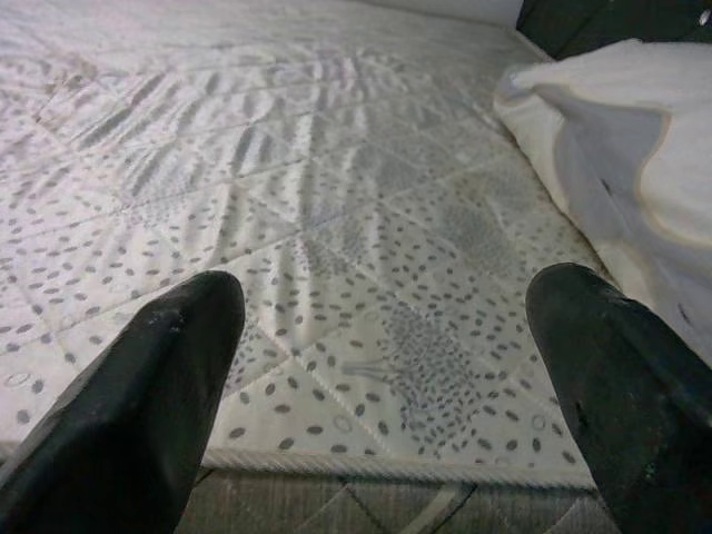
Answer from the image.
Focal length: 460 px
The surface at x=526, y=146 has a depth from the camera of 57.2cm.
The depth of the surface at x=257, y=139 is 49.7cm.
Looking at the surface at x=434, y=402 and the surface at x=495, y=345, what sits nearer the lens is the surface at x=434, y=402.
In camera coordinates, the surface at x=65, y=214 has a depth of 34.9cm.
